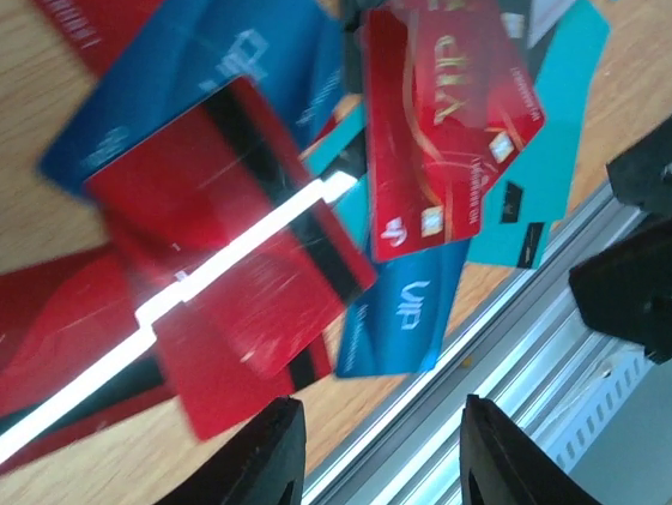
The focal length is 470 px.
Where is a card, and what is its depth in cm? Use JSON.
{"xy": [180, 218], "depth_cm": 13.3}
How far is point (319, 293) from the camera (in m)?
0.165
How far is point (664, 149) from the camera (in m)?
0.132
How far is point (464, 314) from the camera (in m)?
0.215
